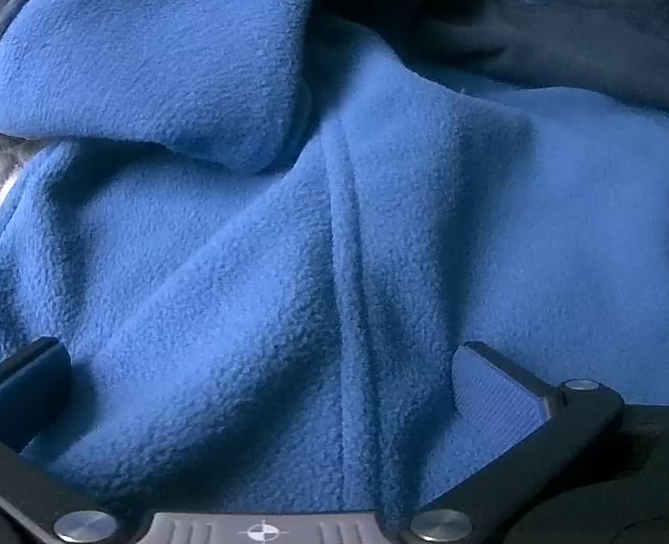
Find the fleece and give the pixel. Write 'NOT_FOUND' for anything that's not in the picture.
(425, 237)
90 millimeters — is the spot at (461, 374) closer than that to the camera? (Y/N)
N
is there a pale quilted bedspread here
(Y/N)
N
